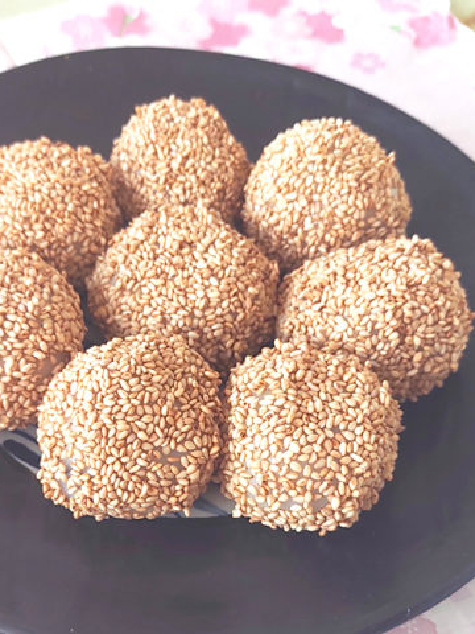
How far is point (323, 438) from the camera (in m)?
0.153
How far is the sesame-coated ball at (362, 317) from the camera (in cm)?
20.4
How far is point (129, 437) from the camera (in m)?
0.153
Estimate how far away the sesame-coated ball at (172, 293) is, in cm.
20.7
